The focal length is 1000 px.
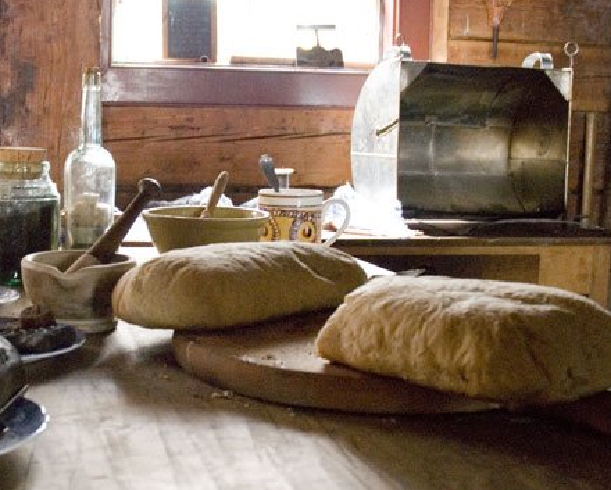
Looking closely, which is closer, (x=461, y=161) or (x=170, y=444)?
(x=170, y=444)

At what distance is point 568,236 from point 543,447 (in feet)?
6.81

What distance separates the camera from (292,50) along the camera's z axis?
151 inches

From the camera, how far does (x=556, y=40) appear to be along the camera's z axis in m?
3.89

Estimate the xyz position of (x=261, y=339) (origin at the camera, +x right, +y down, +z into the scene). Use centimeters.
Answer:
(-5, 11, 116)

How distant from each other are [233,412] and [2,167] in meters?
0.80

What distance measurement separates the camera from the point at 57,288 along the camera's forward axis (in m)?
1.30

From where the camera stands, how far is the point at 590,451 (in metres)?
0.88

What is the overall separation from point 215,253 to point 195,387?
231 mm

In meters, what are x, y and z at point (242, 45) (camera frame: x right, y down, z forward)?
(-0.24, -0.76, 3.79)

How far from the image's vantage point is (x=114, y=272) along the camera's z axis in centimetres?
131

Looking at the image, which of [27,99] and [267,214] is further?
[27,99]

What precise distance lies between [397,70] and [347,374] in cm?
202

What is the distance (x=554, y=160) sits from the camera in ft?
10.5

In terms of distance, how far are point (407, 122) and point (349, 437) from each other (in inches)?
90.8

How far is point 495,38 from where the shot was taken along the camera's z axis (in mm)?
3714

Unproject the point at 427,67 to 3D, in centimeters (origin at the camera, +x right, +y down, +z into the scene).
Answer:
(35, -51, 289)

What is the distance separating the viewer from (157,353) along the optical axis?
48.1 inches

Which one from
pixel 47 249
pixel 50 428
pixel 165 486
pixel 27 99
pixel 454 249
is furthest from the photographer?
pixel 27 99

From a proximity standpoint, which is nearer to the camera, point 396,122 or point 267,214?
point 267,214

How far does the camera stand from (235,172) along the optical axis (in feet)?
12.2

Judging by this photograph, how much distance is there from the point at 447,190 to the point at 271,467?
2437 mm

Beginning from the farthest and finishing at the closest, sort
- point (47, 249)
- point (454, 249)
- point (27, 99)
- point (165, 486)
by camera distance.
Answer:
1. point (27, 99)
2. point (454, 249)
3. point (47, 249)
4. point (165, 486)
